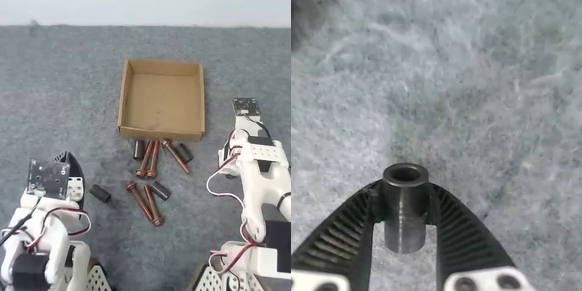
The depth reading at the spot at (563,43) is 0.122 m.
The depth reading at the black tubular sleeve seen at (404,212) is 0.110 m.
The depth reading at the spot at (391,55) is 0.120 m.
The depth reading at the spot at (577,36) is 0.122 m.
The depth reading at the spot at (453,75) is 0.123 m.
